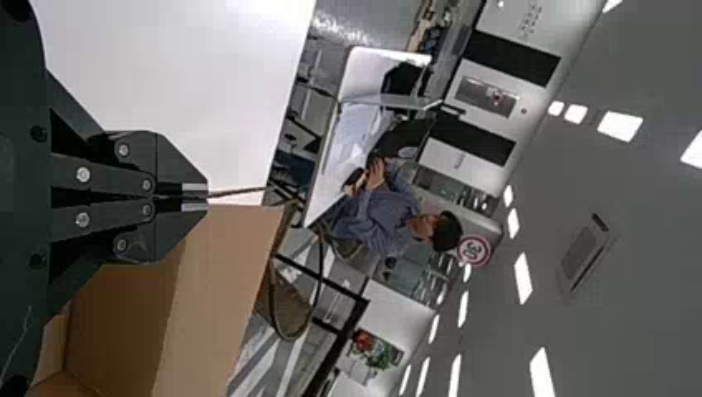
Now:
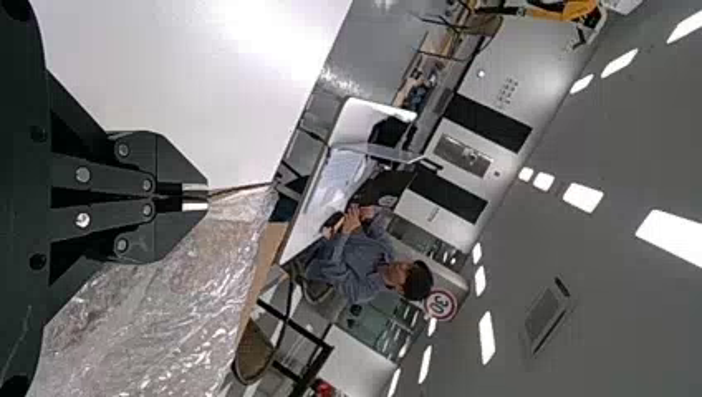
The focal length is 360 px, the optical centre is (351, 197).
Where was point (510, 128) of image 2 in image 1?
[536, 60]
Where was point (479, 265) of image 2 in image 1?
[511, 208]
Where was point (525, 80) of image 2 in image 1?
[550, 4]
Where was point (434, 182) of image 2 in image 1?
[458, 128]
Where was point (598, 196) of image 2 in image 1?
[637, 122]
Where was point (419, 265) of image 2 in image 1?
[446, 216]
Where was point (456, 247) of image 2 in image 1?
[486, 192]
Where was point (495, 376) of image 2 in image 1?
[534, 315]
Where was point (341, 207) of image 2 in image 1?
[361, 163]
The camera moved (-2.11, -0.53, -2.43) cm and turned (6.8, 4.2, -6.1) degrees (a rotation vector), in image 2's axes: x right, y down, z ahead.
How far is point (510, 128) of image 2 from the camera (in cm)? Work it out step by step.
Same point in image 1: (536, 60)
Lens distortion: small
Corrected for the turn = (536, 60) rotated by (-6.8, -4.2, 6.1) degrees = (509, 128)
Parallax in x = 509 - 510 = -1 px, too small to triangulate
Estimated depth ≈ 983.3 cm
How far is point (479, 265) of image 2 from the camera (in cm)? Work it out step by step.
Same point in image 1: (511, 208)
Lens distortion: small
Corrected for the turn = (511, 208) rotated by (-6.8, -4.2, 6.1) degrees = (478, 265)
Parallax in x = 478 - 479 = -1 px, too small to triangulate
Estimated depth ≈ 858.7 cm
